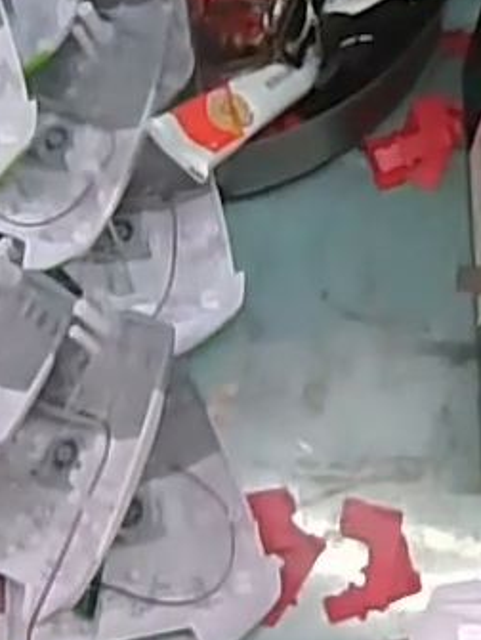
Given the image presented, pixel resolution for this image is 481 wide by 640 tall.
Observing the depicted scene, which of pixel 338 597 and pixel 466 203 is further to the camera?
pixel 466 203

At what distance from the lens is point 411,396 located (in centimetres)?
43.5

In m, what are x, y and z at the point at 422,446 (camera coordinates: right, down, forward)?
(0.072, 0.049, 0.430)

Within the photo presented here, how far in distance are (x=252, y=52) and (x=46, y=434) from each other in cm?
17.3

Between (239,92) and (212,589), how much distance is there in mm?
184

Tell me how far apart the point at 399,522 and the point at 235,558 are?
64 millimetres

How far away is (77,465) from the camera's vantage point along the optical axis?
1.274 ft

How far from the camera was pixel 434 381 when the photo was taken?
437 millimetres

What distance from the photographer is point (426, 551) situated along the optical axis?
1.363 feet

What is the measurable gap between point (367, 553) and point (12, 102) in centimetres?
21.8

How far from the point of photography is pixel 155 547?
41.8cm

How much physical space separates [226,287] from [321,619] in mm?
130

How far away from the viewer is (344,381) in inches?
17.20

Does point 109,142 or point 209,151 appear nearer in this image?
point 209,151

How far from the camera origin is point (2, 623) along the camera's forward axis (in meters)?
0.388

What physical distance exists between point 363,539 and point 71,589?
121mm

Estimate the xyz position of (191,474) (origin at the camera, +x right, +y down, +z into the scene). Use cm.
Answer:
(-1.9, 5.9, 41.5)

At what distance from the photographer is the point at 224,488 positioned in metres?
0.409

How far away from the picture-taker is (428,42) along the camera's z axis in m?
0.466

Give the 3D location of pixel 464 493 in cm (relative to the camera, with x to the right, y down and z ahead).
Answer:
(8.7, 6.7, 42.6)
